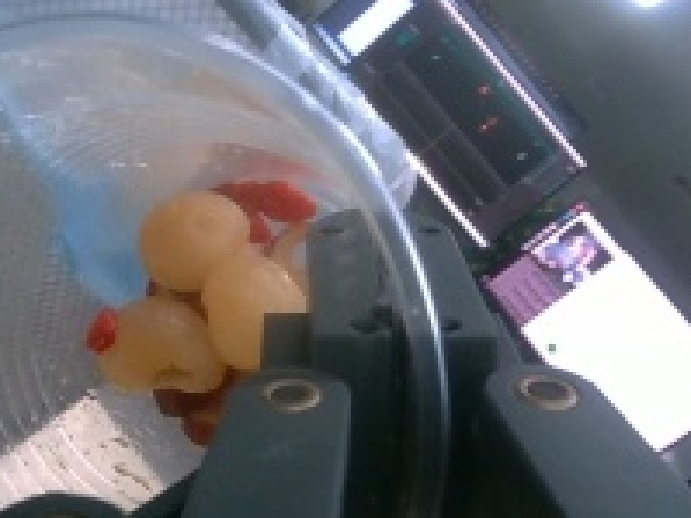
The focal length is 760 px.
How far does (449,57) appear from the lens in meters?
1.876

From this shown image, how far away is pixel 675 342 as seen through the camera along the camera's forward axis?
6.011 ft

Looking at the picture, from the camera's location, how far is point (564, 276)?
186.2 centimetres

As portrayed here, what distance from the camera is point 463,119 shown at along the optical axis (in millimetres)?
1878

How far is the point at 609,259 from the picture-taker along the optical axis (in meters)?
1.848

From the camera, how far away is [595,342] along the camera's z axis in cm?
185.2

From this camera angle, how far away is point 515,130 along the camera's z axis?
1.868m

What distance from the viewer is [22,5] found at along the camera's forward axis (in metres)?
0.160

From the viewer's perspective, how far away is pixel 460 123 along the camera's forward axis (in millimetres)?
1879
